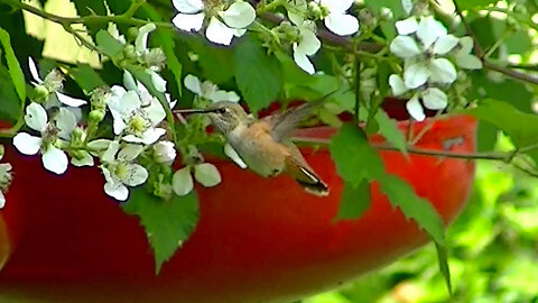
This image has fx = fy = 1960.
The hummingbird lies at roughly 0.939 meters from the camera.
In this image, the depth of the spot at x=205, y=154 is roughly 0.960 meters.
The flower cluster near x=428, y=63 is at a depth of 0.962 meters.
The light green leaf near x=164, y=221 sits 0.931 meters from the camera.
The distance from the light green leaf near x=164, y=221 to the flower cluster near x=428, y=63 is 0.153 meters.
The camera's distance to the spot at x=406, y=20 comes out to 0.955 meters.
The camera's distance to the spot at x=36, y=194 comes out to 0.944 meters.
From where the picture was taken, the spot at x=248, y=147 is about 0.932 meters away.
